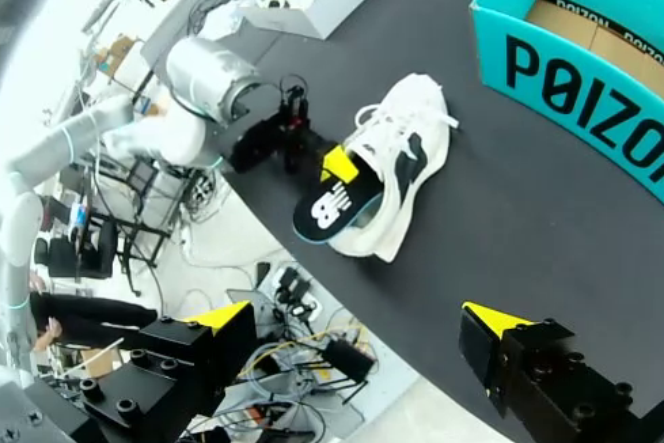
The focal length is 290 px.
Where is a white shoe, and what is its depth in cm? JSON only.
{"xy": [401, 137], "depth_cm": 35.1}
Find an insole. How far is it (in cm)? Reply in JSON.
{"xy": [332, 205], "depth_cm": 31.3}
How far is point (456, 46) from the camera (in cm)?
44.3
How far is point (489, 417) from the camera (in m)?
0.28
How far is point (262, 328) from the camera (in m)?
1.06
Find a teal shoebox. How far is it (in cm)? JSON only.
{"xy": [581, 42], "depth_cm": 33.3}
